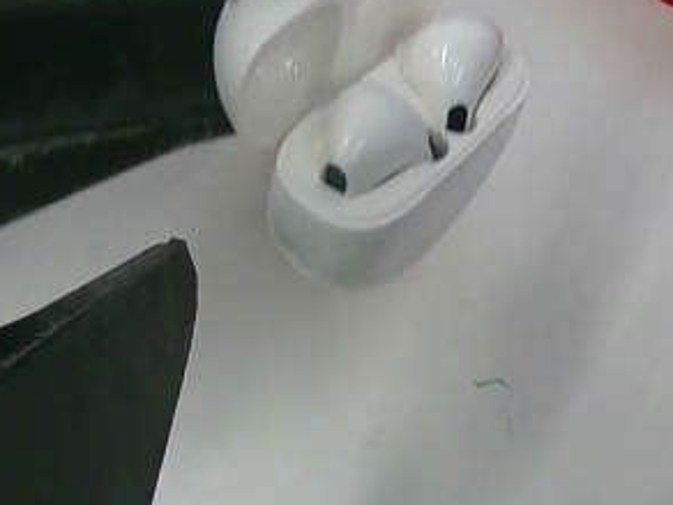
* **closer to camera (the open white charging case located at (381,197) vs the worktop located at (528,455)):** The open white charging case
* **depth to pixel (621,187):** 29.0 cm
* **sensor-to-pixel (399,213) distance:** 12.0 cm
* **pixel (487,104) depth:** 12.5 cm
